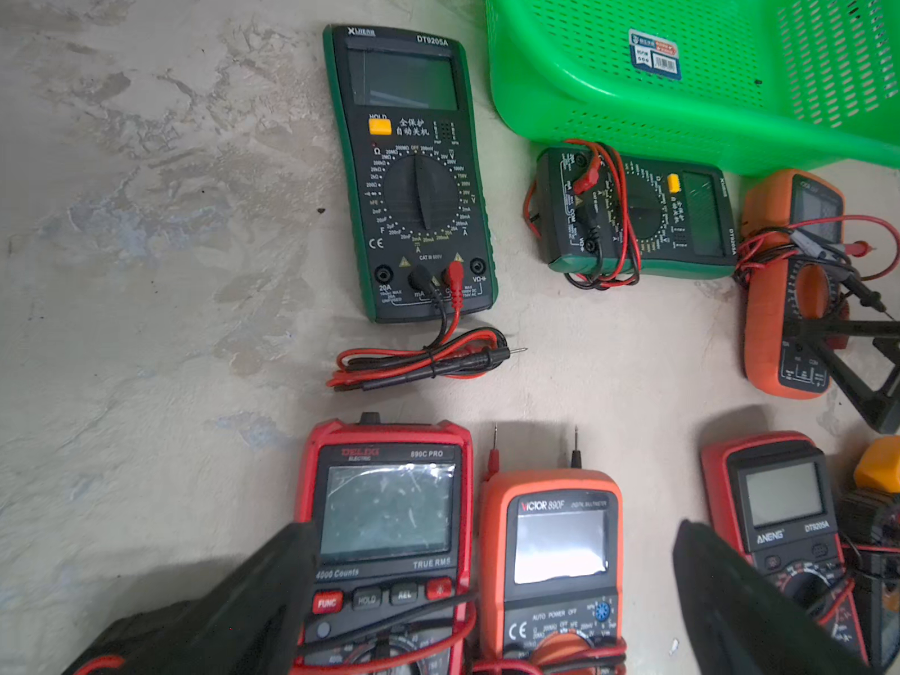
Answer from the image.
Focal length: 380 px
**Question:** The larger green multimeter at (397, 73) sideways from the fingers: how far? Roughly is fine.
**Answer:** 6 cm left to line up with the larger green multimeter at (397, 73).

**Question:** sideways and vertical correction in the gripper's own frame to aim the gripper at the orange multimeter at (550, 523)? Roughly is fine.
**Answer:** The alignment correction needed for the orange multimeter at (550, 523) in the gripper's own frame is 3 cm right and 9 cm down.

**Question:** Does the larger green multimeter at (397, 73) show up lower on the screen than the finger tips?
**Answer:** No.

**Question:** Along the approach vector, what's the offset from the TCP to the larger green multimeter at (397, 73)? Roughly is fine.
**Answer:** About 21 cm along the axis.

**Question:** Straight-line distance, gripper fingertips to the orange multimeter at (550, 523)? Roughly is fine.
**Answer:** Estimated at 12 cm.

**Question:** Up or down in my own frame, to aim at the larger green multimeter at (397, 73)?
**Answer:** Up.

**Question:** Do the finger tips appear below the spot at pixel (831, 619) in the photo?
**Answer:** No.

